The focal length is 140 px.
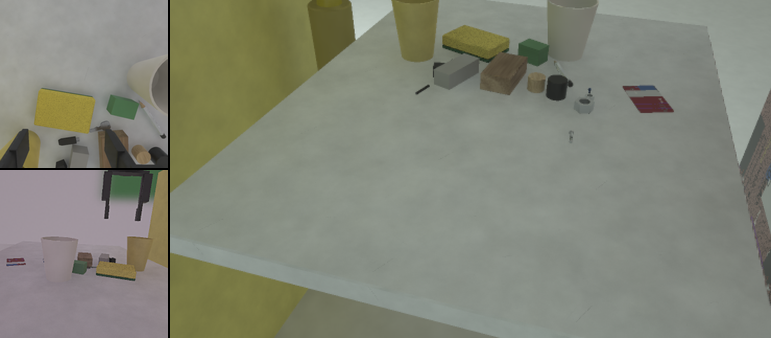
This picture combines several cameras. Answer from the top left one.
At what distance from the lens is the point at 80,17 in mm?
263

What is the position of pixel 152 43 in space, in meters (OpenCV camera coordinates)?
(0.124, -0.076, 0.287)

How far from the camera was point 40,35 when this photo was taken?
258 mm

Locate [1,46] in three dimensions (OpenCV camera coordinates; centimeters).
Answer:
(-15.6, -7.0, 25.2)

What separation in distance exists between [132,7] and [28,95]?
25.2cm

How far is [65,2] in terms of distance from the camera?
256 mm

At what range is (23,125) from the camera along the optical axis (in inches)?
11.00

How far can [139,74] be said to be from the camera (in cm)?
22.9

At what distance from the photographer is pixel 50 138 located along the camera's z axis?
29.1 centimetres

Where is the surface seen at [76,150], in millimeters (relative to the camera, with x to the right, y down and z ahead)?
(-17, 130, 280)

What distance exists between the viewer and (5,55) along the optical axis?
255 mm

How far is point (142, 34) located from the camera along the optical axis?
282 mm

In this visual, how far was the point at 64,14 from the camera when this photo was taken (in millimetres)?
258
